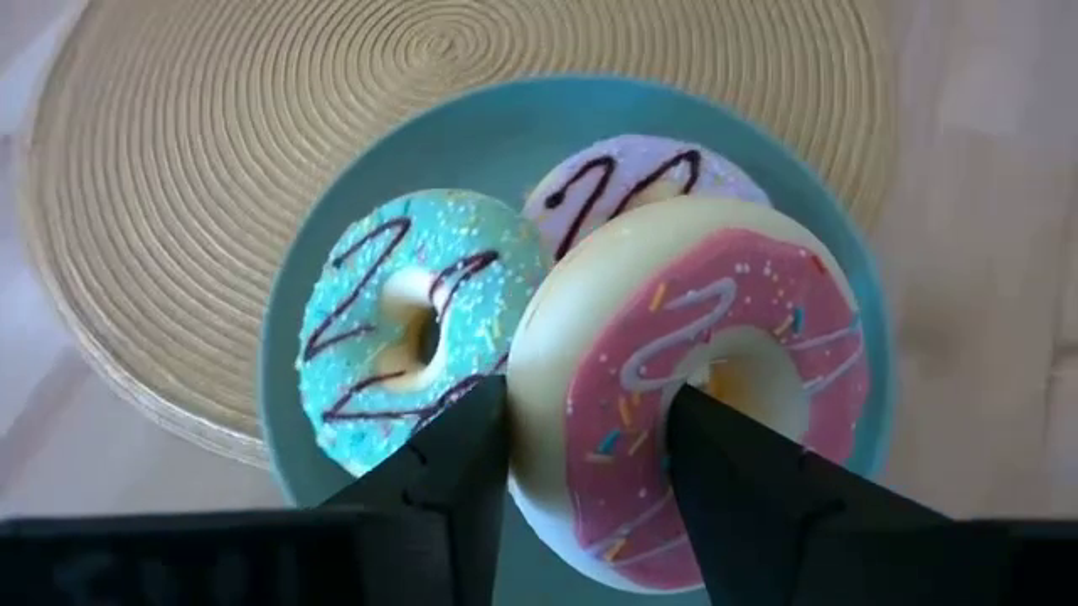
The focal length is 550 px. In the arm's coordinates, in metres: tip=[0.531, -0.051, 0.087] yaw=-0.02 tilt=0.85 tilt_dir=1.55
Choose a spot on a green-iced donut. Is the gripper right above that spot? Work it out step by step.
Green-iced donut: at (413, 329)
Where the gripper would land: (594, 404)
Offset right in the picture ~ -0.048 m
Offset up in the picture ~ 0.034 m
Picture right, in the arm's axes = (cos(yaw), sin(yaw)) = (cos(-0.02), sin(-0.02)) = (1.000, -0.020)
Picture up, in the arm's axes = (-sin(yaw), cos(yaw)) = (0.020, 1.000)
Move = offset right * picture right + offset up * picture up = -0.048 * (1.000, -0.020) + 0.034 * (0.020, 1.000) = (-0.047, 0.035) m
Target = tip + move = (0.531, -0.051) + (-0.047, 0.035) = (0.484, -0.016) m
Distance to move = sqrt((-0.047)**2 + 0.035**2) = 0.059 m
Lined up (within 0.02 m)? 0.059 >= 0.02, so no
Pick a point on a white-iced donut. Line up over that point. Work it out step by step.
White-iced donut: at (632, 175)
Where the gripper would land: (594, 404)
Offset right in the picture ~ 0.018 m
Offset up in the picture ~ 0.083 m
Picture right, in the arm's axes = (cos(yaw), sin(yaw)) = (cos(-0.02), sin(-0.02)) = (1.000, -0.020)
Picture up, in the arm's axes = (-sin(yaw), cos(yaw)) = (0.020, 1.000)
Move = offset right * picture right + offset up * picture up = 0.018 * (1.000, -0.020) + 0.083 * (0.020, 1.000) = (0.020, 0.083) m
Target = tip + move = (0.531, -0.051) + (0.020, 0.083) = (0.551, 0.032) m
Distance to move = sqrt(0.020**2 + 0.083**2) = 0.085 m
Lined up before the move (within 0.02 m)? 0.085 >= 0.02, so no
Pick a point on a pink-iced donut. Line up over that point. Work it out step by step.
Pink-iced donut: at (792, 339)
Where the gripper would land: (594, 404)
Offset right in the picture ~ 0.040 m
Offset up in the picture ~ 0.011 m
Picture right, in the arm's axes = (cos(yaw), sin(yaw)) = (cos(-0.02), sin(-0.02)) = (1.000, -0.020)
Picture up, in the arm's axes = (-sin(yaw), cos(yaw)) = (0.020, 1.000)
Move = offset right * picture right + offset up * picture up = 0.040 * (1.000, -0.020) + 0.011 * (0.020, 1.000) = (0.040, 0.010) m
Target = tip + move = (0.531, -0.051) + (0.040, 0.010) = (0.571, -0.041) m
Distance to move = sqrt(0.040**2 + 0.010**2) = 0.041 m
Lined up before the move (within 0.02 m)? 0.041 >= 0.02, so no
